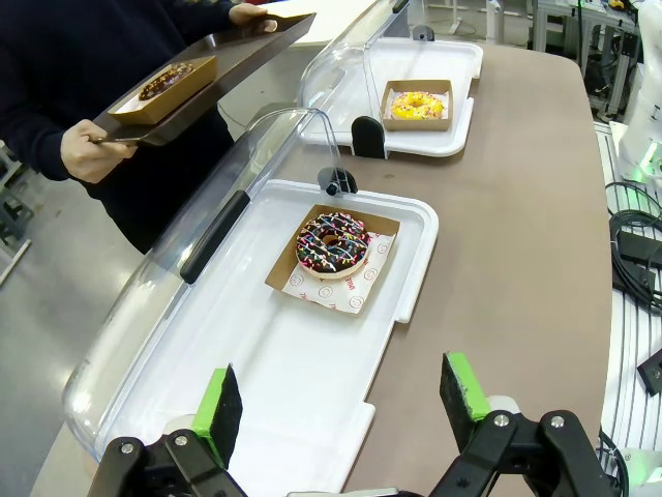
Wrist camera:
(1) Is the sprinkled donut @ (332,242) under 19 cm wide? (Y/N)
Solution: Y
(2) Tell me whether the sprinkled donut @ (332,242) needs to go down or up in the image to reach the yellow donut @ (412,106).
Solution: up
